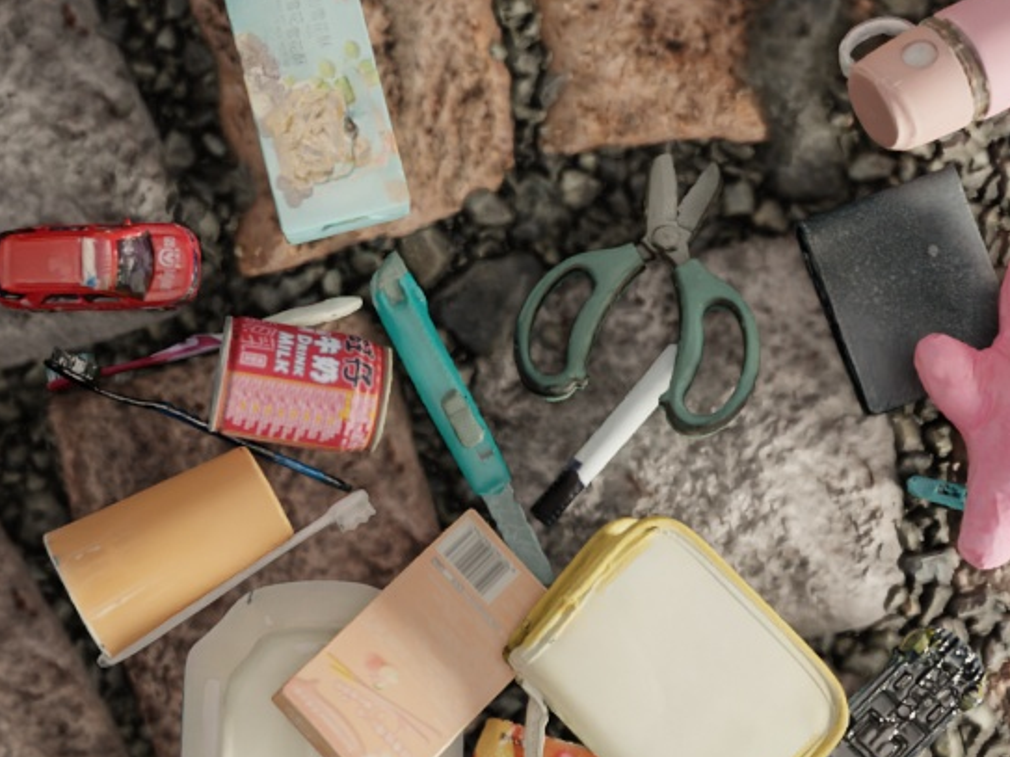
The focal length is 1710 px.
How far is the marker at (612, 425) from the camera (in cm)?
96.2
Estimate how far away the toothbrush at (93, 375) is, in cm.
96.8
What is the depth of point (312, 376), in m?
0.912
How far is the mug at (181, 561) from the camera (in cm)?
94.4
